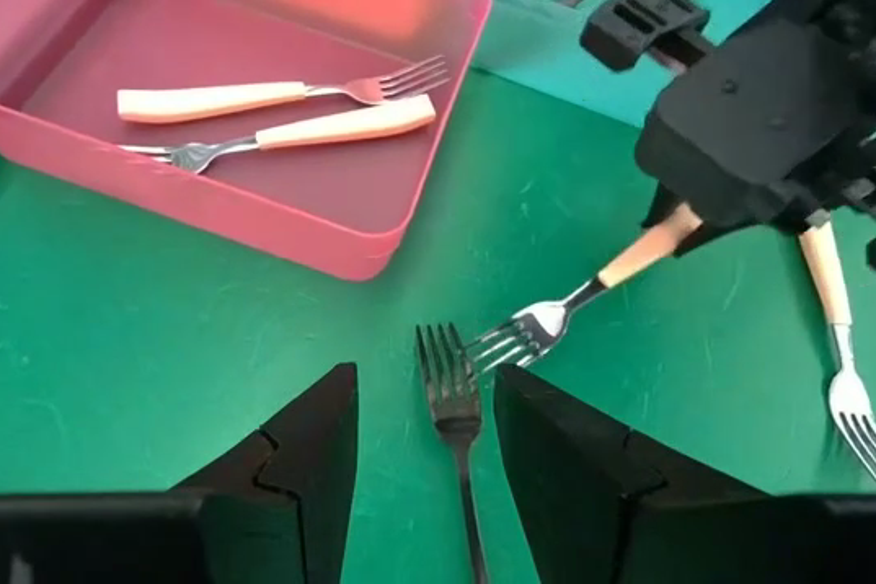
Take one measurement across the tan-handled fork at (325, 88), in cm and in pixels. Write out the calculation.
Real size ≈ 20.3 cm
Edges: (118, 111), (447, 76)
Size in the image = sqrt((447 - 118)^2 + (111 - 76)^2) = 331 px
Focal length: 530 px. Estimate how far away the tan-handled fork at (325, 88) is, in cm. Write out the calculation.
Depth = focal length * real size / size in the image = 530 * 20.3 / 331 = 32.5 cm
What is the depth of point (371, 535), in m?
0.24
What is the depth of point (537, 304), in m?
0.29
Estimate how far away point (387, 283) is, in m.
0.29
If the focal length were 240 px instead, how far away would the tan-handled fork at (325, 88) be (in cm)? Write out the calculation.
Depth = focal length * real size / size in the image = 240 * 20.3 / 331 = 14.7 cm
